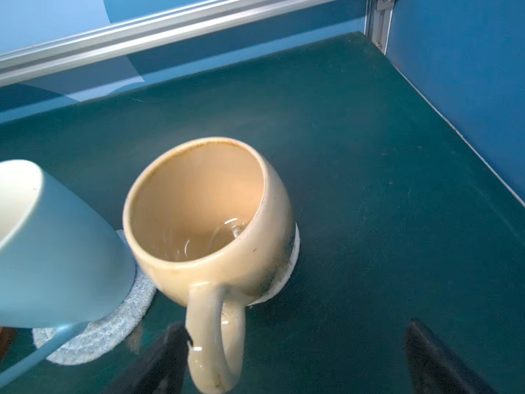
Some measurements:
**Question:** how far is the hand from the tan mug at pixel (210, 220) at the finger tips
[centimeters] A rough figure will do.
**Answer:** About 13 cm

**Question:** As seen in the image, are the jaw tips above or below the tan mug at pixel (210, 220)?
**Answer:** Below

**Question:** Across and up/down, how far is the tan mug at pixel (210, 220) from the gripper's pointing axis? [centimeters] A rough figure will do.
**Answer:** Left 6 cm and down 2 cm

